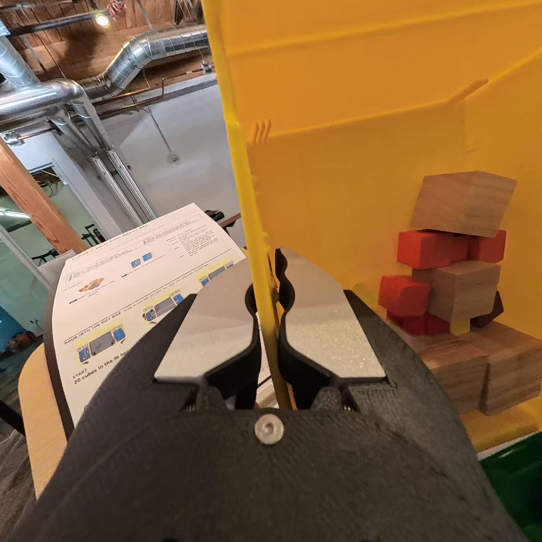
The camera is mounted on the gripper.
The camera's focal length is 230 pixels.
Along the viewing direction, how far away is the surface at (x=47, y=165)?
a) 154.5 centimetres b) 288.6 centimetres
b
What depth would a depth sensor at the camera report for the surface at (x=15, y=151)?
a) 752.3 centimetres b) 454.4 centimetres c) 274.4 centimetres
c
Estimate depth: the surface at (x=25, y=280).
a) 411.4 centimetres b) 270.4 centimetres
a
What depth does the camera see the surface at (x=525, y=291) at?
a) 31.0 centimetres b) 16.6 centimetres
b
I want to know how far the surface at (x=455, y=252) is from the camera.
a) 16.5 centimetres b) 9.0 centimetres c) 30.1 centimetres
a
